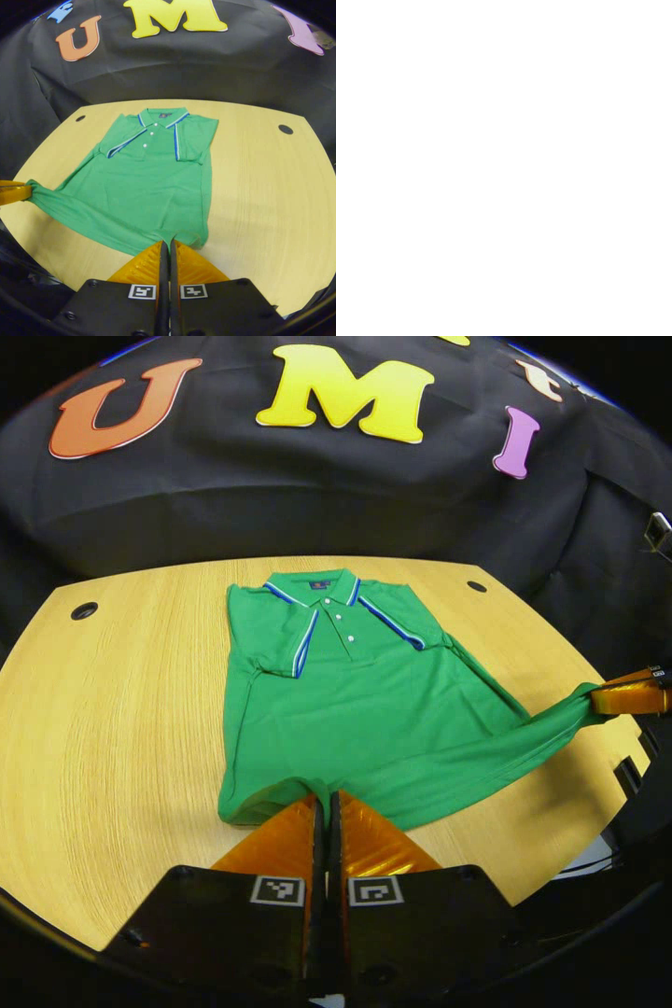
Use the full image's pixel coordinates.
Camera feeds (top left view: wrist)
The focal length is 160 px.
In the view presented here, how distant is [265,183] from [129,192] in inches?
11.86

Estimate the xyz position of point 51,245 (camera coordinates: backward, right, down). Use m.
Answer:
(-0.252, -0.275, 0.204)

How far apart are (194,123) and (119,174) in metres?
0.285

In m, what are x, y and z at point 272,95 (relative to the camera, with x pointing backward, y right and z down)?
(-0.450, 0.403, -0.321)

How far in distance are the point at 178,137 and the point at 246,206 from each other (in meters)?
0.269

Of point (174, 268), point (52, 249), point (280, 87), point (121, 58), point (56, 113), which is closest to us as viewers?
point (174, 268)

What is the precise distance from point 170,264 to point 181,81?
64.8 cm

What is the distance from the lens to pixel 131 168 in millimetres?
376

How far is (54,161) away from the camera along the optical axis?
0.458 metres

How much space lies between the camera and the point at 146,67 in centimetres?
51.1

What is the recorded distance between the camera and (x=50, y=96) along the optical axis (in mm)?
672

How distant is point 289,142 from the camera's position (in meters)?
0.368

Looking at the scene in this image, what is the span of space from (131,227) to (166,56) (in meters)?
0.633

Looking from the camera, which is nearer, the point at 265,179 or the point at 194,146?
the point at 265,179

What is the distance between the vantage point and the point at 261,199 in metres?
0.274

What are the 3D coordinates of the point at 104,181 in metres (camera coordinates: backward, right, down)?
(-0.357, -0.152, 0.037)

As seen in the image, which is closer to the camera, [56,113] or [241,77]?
[241,77]

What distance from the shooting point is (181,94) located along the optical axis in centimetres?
59.7

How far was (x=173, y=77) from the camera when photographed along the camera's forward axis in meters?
0.531

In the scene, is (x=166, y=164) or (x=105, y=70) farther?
(x=105, y=70)

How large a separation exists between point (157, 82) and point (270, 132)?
1.583 feet

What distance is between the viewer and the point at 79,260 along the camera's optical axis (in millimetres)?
229

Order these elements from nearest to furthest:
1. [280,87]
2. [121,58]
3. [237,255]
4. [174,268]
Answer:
[174,268], [237,255], [280,87], [121,58]
